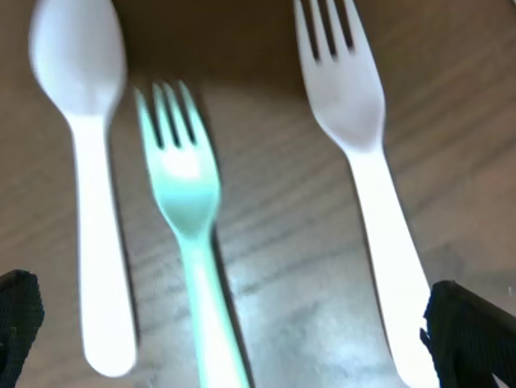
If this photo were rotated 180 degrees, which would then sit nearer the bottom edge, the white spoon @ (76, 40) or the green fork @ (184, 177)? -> the white spoon
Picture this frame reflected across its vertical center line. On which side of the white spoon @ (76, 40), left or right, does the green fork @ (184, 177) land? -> left
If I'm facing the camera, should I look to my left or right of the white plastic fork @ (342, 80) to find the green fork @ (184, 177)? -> right
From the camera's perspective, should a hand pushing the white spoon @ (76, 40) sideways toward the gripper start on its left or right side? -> left
